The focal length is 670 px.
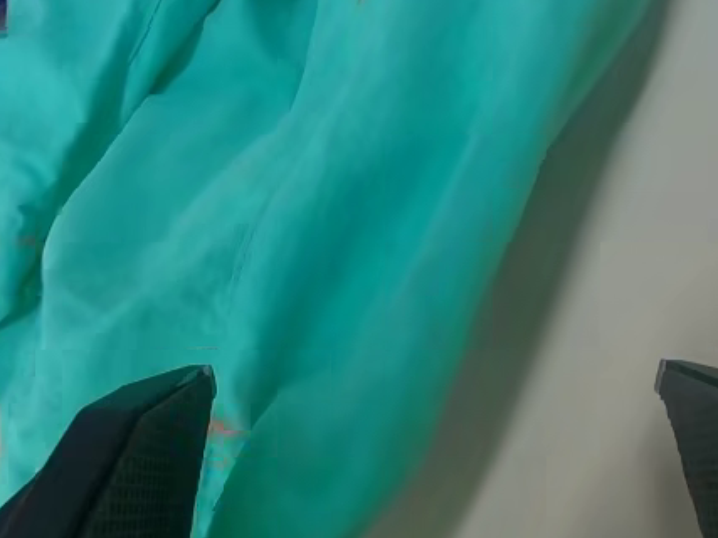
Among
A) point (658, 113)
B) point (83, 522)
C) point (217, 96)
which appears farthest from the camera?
point (217, 96)

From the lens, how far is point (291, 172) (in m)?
0.126

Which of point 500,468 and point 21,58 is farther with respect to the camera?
point 21,58

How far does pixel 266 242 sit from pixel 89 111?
0.462 feet

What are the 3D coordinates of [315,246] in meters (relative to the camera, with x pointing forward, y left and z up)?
(0.123, 0.008, 0.004)

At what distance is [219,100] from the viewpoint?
0.225 m

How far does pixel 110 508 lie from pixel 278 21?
0.198 meters

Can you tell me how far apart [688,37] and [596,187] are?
0.152ft

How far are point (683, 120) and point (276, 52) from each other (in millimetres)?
132

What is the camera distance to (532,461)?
12.2 cm

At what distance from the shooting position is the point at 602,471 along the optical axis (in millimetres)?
114

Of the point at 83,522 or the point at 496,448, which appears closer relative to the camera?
the point at 83,522

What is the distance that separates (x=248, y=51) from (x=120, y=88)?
4.6 centimetres

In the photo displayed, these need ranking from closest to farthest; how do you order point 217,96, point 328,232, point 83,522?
point 83,522
point 328,232
point 217,96

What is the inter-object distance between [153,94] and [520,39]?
149mm

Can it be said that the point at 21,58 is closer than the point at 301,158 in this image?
No

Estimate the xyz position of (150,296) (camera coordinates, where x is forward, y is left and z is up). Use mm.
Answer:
(174, 54, -7)

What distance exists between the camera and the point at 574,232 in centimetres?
14.4

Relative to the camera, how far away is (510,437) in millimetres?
126

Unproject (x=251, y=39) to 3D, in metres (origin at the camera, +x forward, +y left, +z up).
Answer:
(0.229, 0.035, 0.076)

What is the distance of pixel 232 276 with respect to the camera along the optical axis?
16.1 cm

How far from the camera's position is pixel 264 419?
0.104m

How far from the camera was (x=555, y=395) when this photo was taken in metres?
0.126
